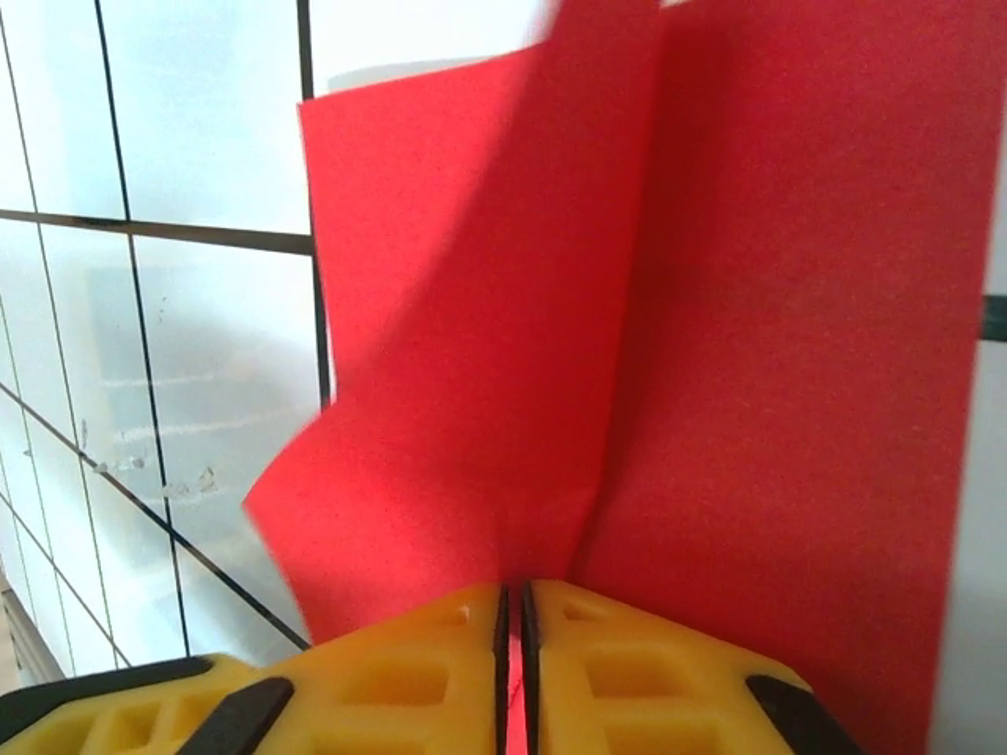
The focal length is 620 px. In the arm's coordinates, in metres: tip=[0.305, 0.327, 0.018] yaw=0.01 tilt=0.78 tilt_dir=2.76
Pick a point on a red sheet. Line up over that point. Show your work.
Red sheet: pixel (760, 491)
Spot straight below the gripper: (538, 599)
Offset right in the picture: about 0.032 m
Offset up in the picture: about 0.026 m
Picture right, in the arm's axes = (cos(yaw), sin(yaw)) = (cos(0.01), sin(0.01)) = (1.000, 0.010)
Picture up, in the arm's axes = (-sin(yaw), cos(yaw)) = (-0.010, 1.000)
Move = offset right * picture right + offset up * picture up = 0.032 * (1.000, 0.010) + 0.026 * (-0.010, 1.000) = (0.032, 0.026) m
New position = tip + move = (0.305, 0.327) + (0.032, 0.026) = (0.337, 0.353) m
Length of the move = sqrt(0.032^2 + 0.026^2) = 0.041 m
Lined up to begin with (within 0.02 m)? 0.041 >= 0.02, so no
